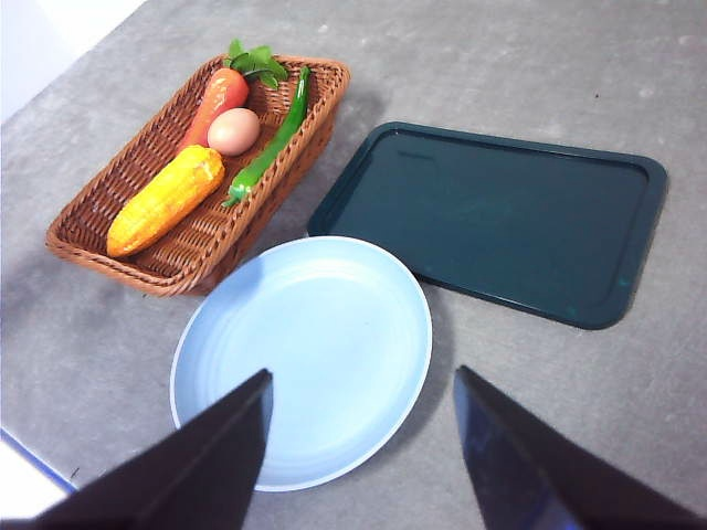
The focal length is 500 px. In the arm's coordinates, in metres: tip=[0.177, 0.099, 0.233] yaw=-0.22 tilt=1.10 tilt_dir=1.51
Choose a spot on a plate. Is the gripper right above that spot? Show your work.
Plate: at (304, 353)
Going straight down, the gripper lands: below the picture
Offset right in the picture ≈ -0.109 m
Offset up in the picture ≈ 0.139 m
Picture right, in the arm's axes = (cos(yaw), sin(yaw)) = (cos(-0.22), sin(-0.22)) = (0.976, -0.218)
Picture up, in the arm's axes = (-sin(yaw), cos(yaw)) = (0.218, 0.976)
Move = offset right × picture right + offset up × picture up = -0.109 × (0.976, -0.218) + 0.139 × (0.218, 0.976) = (-0.076, 0.159) m
Goal = tip + move = (0.177, 0.099) + (-0.076, 0.159) = (0.101, 0.258) m
Distance to move = √((-0.076)² + 0.159²) = 0.176 m
Lined up (within 0.02 m)? 0.176 ≥ 0.02, so no
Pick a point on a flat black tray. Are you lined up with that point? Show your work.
Flat black tray: at (497, 219)
Going straight down, the gripper lands: below the picture
Offset right in the picture ≈ 0.054 m
Offset up in the picture ≈ 0.233 m
Picture right, in the arm's axes = (cos(yaw), sin(yaw)) = (cos(-0.22), sin(-0.22)) = (0.976, -0.218)
Picture up, in the arm's axes = (-sin(yaw), cos(yaw)) = (0.218, 0.976)
Move = offset right × picture right + offset up × picture up = 0.054 × (0.976, -0.218) + 0.233 × (0.218, 0.976) = (0.103, 0.216) m
Goal = tip + move = (0.177, 0.099) + (0.103, 0.216) = (0.280, 0.315) m
Distance to move = √(0.103² + 0.216²) = 0.239 m
Lined up (within 0.02 m)? 0.239 ≥ 0.02, so no
